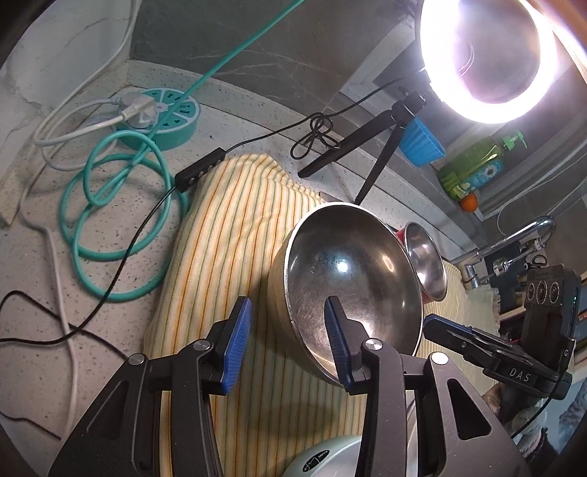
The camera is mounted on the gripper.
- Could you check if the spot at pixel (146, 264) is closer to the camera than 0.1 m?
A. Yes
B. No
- B. No
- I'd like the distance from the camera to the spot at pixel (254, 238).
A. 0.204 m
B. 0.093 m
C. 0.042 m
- A. 0.204 m
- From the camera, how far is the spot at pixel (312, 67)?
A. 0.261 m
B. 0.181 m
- A. 0.261 m
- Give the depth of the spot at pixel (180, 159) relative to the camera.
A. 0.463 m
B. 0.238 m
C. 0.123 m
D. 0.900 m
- B. 0.238 m
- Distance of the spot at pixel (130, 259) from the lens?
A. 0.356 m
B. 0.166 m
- B. 0.166 m
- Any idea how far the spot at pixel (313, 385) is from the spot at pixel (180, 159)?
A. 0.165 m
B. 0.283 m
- B. 0.283 m
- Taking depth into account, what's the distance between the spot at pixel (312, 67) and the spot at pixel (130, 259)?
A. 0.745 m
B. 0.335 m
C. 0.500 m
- B. 0.335 m
